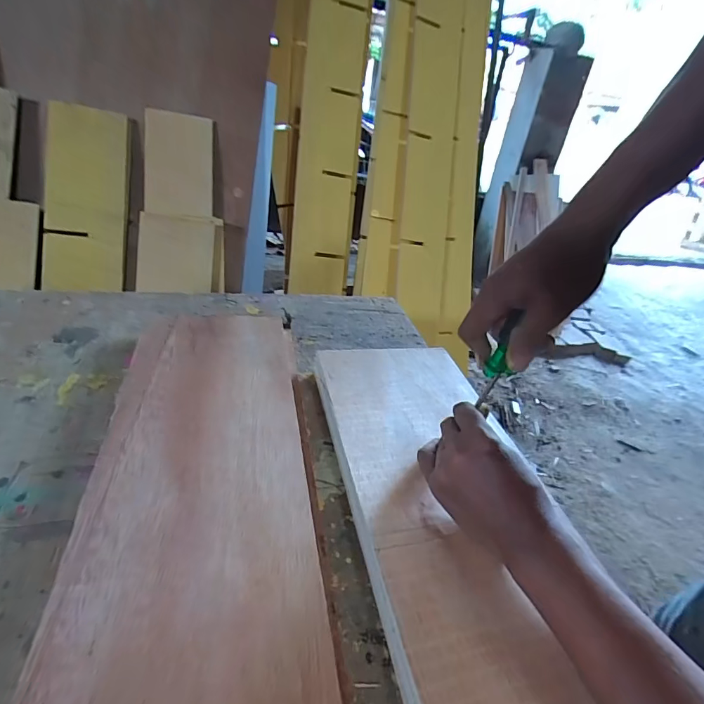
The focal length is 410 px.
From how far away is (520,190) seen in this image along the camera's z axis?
243.6cm

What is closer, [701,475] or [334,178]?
[334,178]

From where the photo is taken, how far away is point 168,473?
395 millimetres

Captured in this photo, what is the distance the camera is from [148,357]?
1.747 feet

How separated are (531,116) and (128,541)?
8.639 ft

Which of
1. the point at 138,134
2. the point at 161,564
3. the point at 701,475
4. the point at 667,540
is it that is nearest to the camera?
the point at 161,564

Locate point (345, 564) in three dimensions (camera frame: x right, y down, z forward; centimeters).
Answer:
(-0.6, 19.5, 37.6)

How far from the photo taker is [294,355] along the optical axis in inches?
24.05

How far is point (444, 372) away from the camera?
1.891 ft

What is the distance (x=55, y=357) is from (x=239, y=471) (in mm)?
337

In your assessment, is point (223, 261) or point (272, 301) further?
point (223, 261)

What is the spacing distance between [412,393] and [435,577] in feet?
0.763

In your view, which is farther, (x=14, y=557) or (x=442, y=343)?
(x=442, y=343)

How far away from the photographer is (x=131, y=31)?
1.152 meters

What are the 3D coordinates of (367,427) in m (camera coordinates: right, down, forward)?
(0.018, 0.085, 0.464)

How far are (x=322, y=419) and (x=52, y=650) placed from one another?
31.3cm

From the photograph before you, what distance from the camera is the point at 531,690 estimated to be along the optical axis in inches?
11.11

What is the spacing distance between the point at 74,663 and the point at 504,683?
28.7 cm

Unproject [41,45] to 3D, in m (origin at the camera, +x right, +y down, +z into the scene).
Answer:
(-0.833, -0.824, 1.102)

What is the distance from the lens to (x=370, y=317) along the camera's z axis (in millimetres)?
758

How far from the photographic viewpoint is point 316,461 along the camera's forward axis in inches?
18.40

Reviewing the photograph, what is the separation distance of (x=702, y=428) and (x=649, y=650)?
233.2 centimetres

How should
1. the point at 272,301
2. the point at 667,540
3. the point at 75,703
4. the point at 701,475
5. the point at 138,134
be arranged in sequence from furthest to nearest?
the point at 701,475
the point at 667,540
the point at 138,134
the point at 272,301
the point at 75,703
